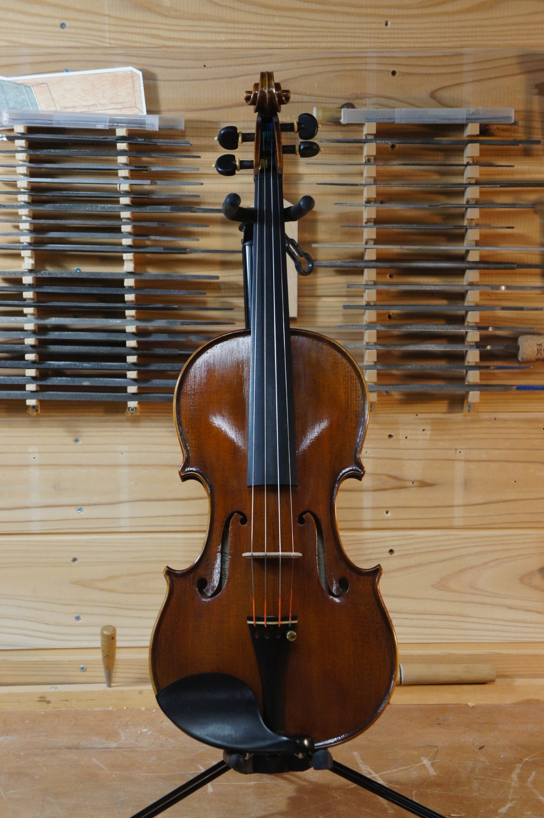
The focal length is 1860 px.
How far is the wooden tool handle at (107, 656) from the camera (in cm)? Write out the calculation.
Edges: (109, 624), (108, 687)
True span: about 6.3 cm
Span in the image = sqrt((109 - 108)^2 + (687 - 624)^2) = 63 px
Distance = focal length * true span / span in the image = 1860 * 6.3 / 63 = 186.0 cm
